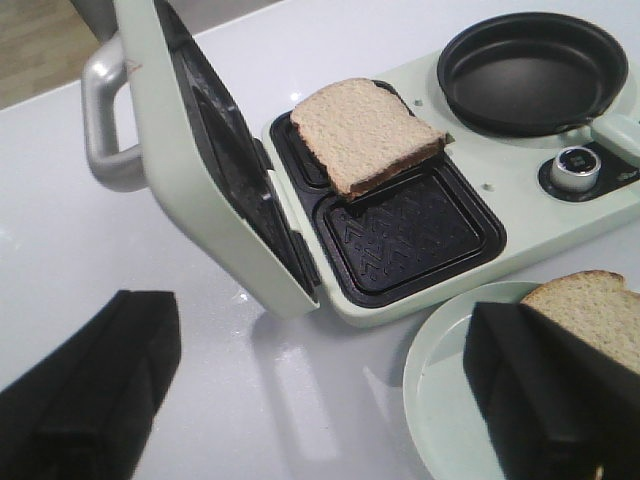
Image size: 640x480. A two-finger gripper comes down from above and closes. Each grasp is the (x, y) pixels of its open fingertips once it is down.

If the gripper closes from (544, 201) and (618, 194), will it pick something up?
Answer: No

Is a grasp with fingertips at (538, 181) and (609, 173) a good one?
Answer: Yes

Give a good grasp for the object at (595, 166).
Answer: [[536, 170], [612, 182]]

